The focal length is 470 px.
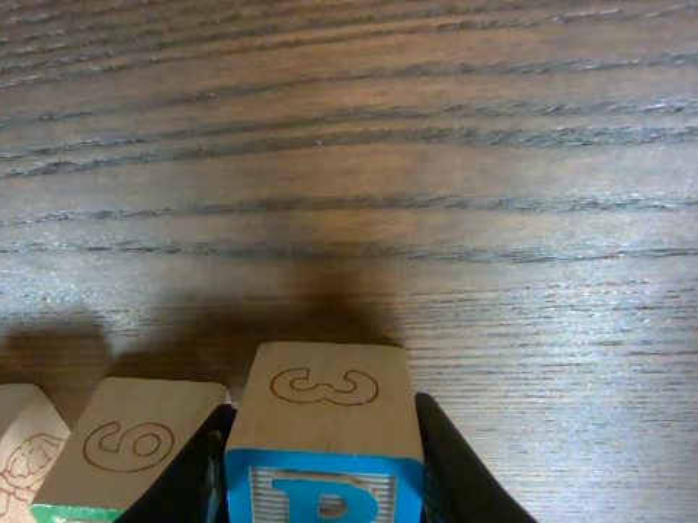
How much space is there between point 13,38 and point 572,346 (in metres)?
0.110

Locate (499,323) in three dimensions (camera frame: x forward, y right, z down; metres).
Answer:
(0.093, 0.029, 0.012)

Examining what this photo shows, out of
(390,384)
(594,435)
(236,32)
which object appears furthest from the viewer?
(594,435)

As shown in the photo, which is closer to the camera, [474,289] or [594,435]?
[474,289]

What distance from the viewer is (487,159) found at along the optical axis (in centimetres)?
7.5

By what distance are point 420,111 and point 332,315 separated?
42mm

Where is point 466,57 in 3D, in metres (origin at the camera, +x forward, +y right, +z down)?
(0.067, 0.016, -0.028)

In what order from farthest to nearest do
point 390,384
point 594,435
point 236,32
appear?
1. point 594,435
2. point 390,384
3. point 236,32

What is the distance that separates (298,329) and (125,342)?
38 mm

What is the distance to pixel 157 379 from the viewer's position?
10.3 cm

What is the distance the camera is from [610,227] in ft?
0.266

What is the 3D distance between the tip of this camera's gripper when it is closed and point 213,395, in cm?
2.3

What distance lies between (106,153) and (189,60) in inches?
0.86

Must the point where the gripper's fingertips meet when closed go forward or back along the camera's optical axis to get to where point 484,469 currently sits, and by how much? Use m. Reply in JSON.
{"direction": "back", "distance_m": 0.028}

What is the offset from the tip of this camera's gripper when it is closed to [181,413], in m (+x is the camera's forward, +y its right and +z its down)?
(0.001, -0.027, -0.002)

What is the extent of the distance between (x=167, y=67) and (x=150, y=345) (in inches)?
2.29

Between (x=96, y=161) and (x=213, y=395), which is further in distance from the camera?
(x=213, y=395)

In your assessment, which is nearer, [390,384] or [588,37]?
[588,37]

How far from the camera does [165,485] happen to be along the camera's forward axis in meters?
0.063

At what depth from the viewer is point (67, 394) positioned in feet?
0.355

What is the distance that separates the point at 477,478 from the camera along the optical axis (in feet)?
0.212

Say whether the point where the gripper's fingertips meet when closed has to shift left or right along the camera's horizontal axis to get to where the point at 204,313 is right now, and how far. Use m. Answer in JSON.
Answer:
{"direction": "left", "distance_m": 0.021}

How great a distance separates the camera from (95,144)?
74 millimetres

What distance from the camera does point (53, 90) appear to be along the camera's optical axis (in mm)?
69

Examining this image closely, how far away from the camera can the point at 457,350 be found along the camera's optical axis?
0.097 m

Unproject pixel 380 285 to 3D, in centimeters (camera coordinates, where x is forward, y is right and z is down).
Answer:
(8.9, 0.6, 0.4)

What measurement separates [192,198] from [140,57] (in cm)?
2.3
